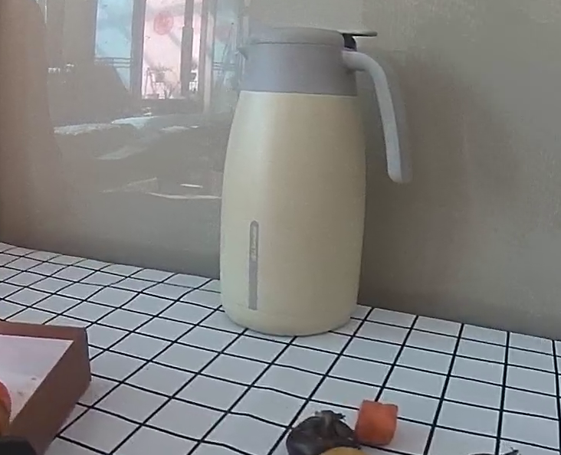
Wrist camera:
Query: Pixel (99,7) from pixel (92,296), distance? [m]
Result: 0.379 m
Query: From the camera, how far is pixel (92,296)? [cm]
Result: 60.1 cm
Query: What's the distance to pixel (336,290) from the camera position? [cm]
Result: 51.6 cm
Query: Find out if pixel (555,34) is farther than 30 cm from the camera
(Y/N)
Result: Y
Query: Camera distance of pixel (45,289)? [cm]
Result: 62.0 cm
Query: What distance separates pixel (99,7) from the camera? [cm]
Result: 69.1 cm
